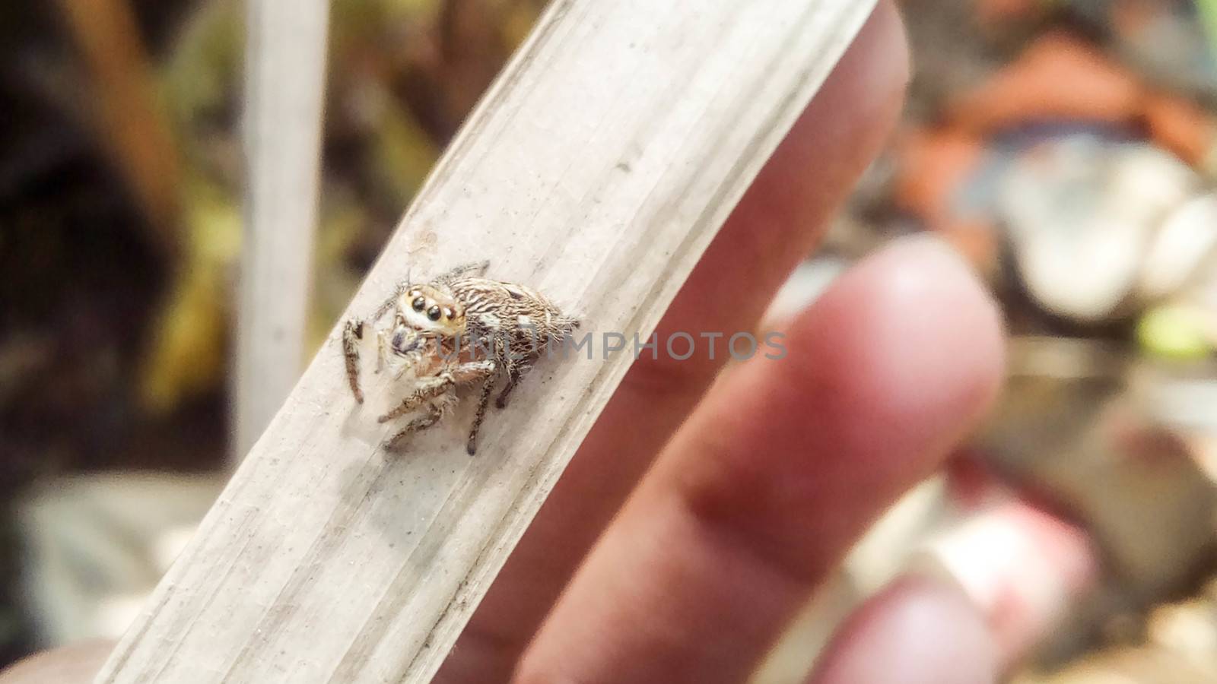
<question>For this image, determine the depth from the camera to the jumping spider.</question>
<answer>5.2 centimetres.</answer>
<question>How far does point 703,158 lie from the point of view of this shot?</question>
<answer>5.2 centimetres.</answer>
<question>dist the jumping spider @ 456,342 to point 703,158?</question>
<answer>1.7 centimetres.</answer>
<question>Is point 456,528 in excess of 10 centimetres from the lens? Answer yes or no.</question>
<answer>No.</answer>
